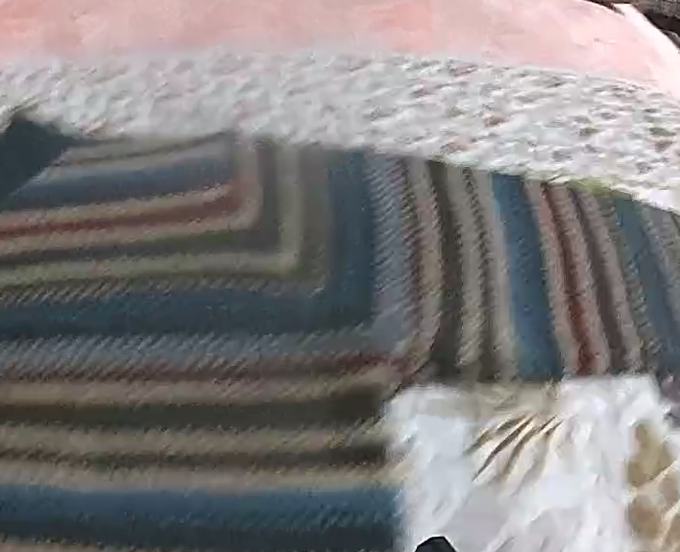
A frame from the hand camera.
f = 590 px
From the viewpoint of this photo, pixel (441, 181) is 0.38 metres away.
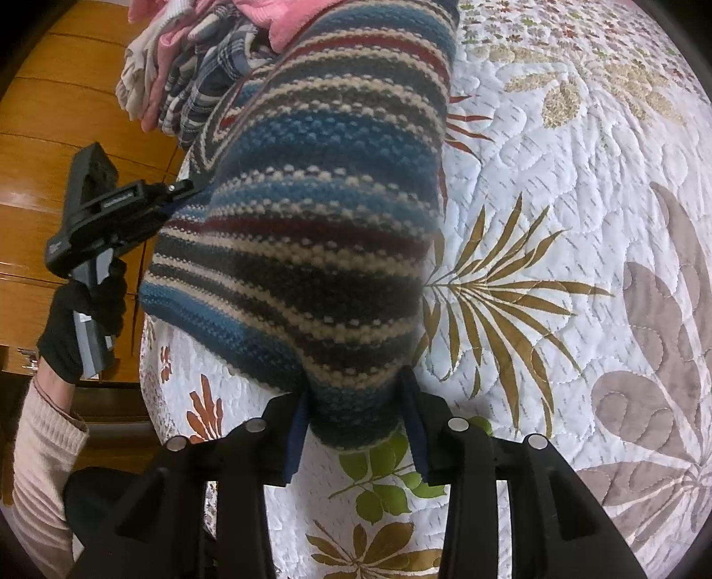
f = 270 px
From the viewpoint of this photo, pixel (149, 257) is 1.27 metres away.
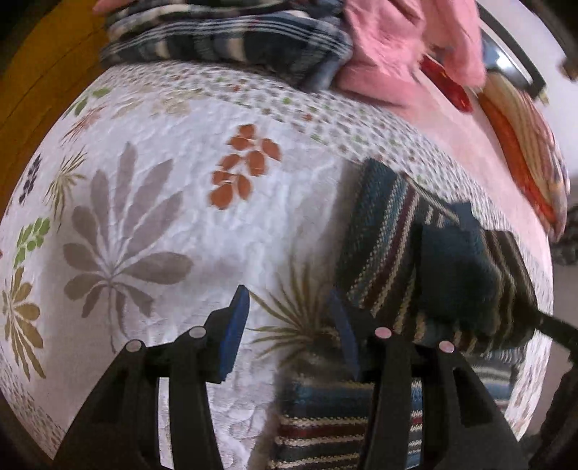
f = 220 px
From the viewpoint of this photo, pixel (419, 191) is 0.23 metres away.
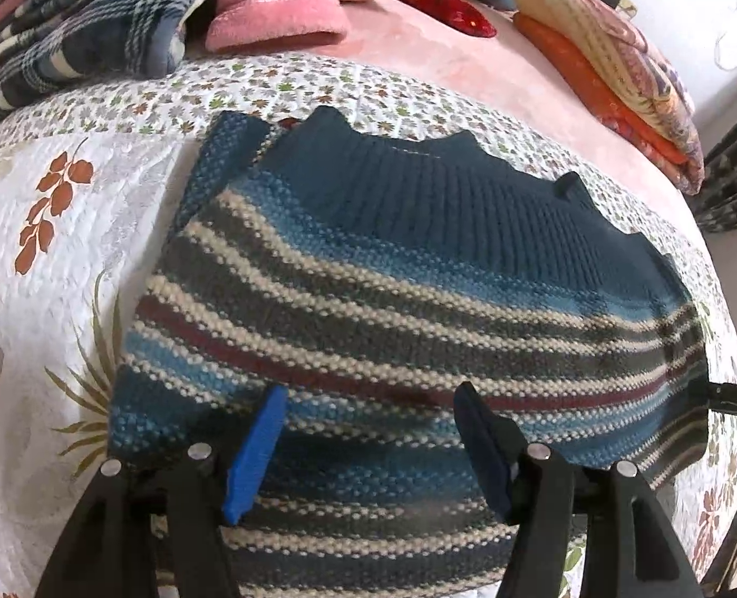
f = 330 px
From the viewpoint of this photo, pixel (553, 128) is 0.36 metres away.
